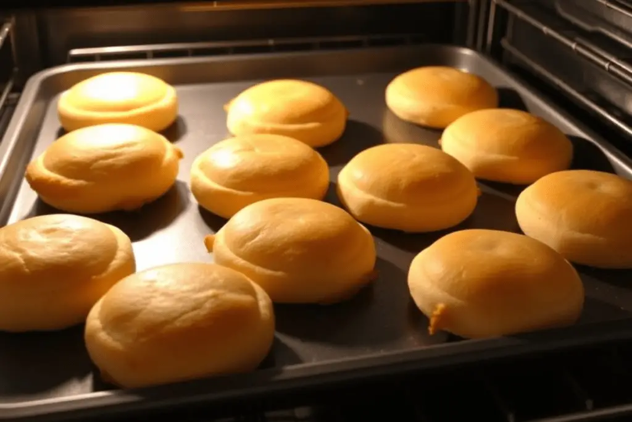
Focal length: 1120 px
<question>How far from the camera would you say point <257, 102> is? In cm, please. No need to be exact. Digits only.</question>
<answer>72</answer>
<question>Between point <6, 214> and the golden brown bun near <180, 325>, how far is it? In cm, please. No need to be exact. Digits only.</question>
<answer>18</answer>
<question>From where this photo was taken, how far away is point <6, 214>? In cm, please. No need to be exact. Digits only.</question>
<answer>62</answer>
<question>Camera distance of the golden brown bun near <180, 325>? In cm, please. No need to be exact. Digits only.</question>
<answer>50</answer>
<question>How far away from the viewer does point <4, 159> sit? In cm, please. No need to be exact. Digits only.</question>
<answer>64</answer>
<question>From the camera, how far is point <295, 205>? In cm, please. No need to be exact. Digits only.</question>
<answer>59</answer>
